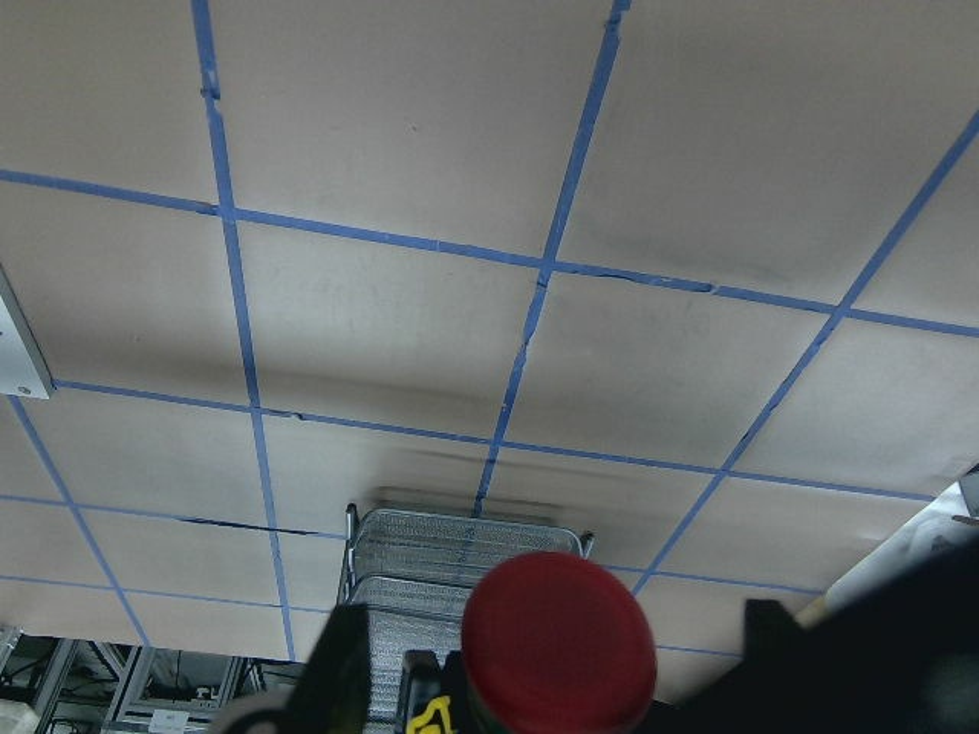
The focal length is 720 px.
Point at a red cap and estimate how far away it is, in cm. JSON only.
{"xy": [559, 656], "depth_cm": 13.6}
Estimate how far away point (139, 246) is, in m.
0.515
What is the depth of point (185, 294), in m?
0.548
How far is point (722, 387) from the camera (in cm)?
60.8
